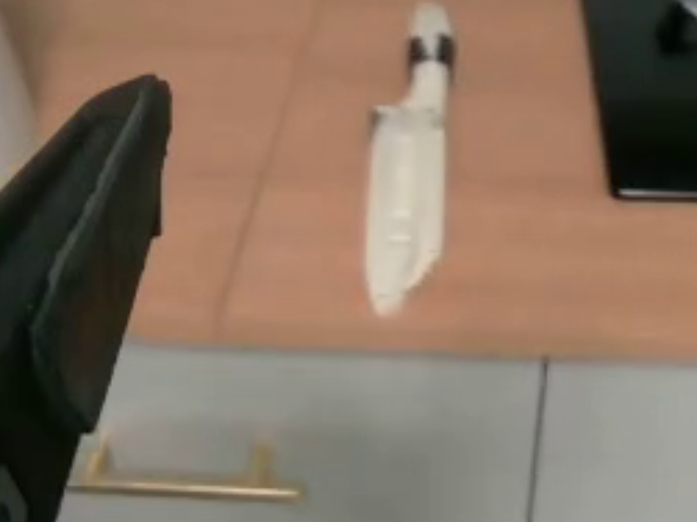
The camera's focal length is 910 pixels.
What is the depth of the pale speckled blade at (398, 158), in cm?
49.7
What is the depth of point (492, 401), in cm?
46.1
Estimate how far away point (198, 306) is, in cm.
43.1
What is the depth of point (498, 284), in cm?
44.4
